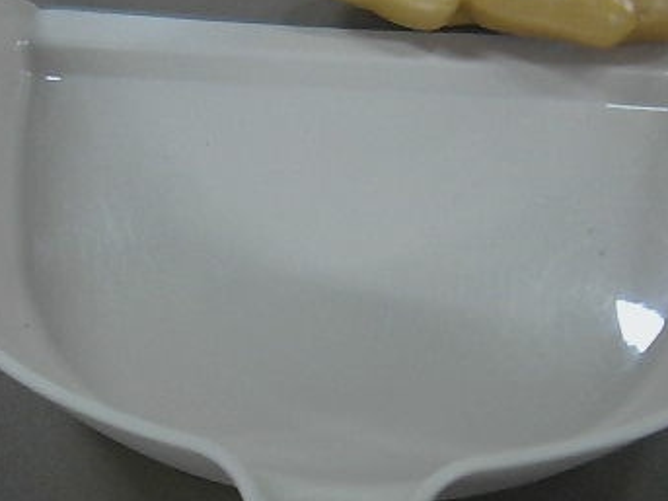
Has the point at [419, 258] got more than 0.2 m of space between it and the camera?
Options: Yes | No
Yes
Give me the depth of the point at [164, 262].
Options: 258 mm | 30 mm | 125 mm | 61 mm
258 mm
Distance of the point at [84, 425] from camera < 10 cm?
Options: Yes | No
No
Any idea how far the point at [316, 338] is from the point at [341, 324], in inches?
0.3 in
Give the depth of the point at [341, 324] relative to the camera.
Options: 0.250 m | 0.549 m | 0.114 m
0.250 m
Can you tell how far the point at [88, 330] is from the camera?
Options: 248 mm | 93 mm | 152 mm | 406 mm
248 mm
